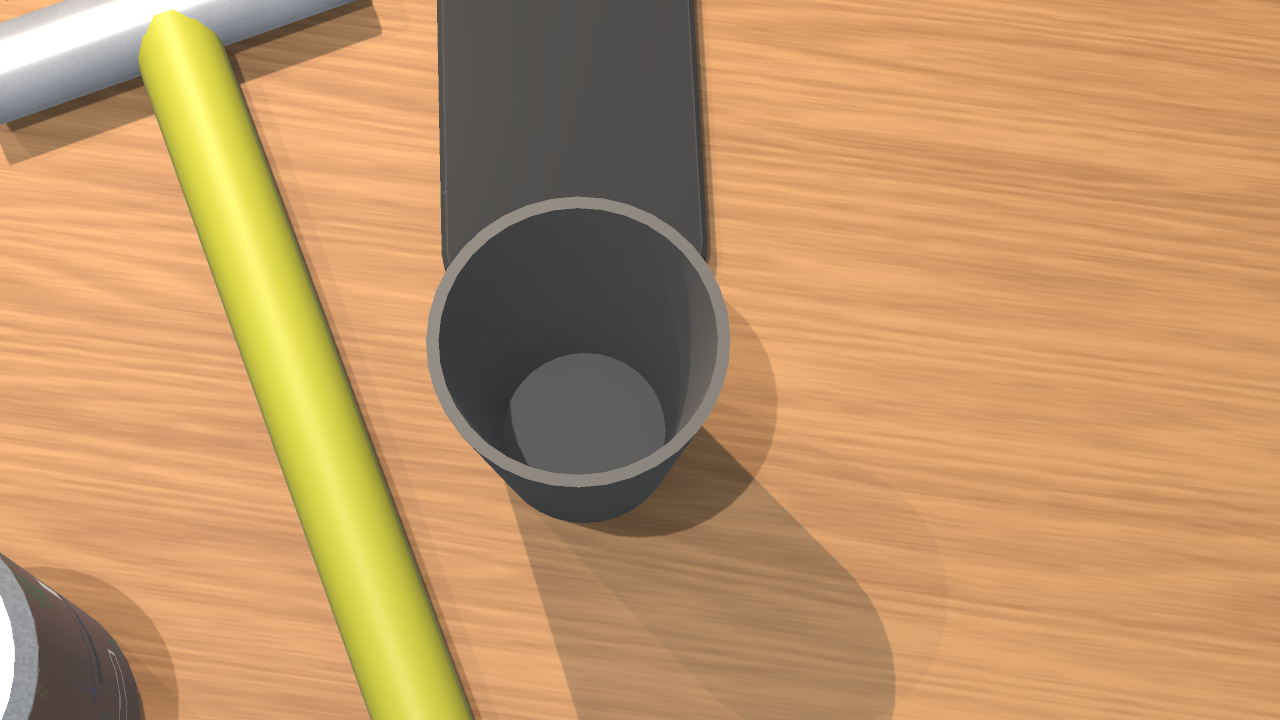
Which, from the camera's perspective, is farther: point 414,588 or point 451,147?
point 451,147

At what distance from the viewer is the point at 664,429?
0.58 m

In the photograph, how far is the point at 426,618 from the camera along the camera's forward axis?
21.60 inches

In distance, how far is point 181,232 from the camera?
1.969 feet

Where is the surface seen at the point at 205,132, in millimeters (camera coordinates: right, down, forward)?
(-121, -63, 582)

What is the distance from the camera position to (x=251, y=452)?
1.908 ft

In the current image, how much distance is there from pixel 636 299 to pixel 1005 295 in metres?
0.12

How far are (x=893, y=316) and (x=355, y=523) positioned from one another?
0.16 m

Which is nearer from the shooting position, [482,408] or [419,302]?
[482,408]

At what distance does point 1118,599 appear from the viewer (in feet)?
1.88

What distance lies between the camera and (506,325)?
549 mm

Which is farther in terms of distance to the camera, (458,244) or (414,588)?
(458,244)

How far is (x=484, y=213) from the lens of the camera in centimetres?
59.4

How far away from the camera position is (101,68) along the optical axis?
0.59 m

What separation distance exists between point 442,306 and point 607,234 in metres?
0.05

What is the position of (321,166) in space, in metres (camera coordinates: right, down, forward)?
(-0.092, -0.056, 0.606)

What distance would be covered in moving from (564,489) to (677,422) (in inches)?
2.69
